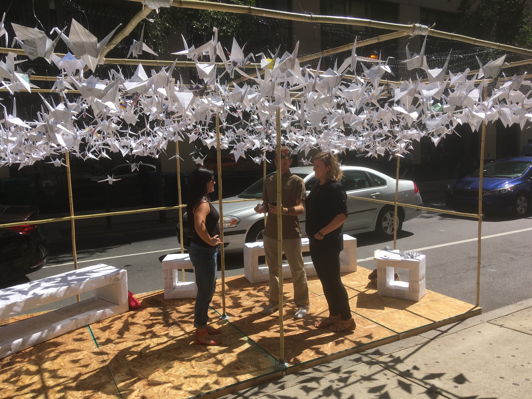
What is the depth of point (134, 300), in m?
5.21
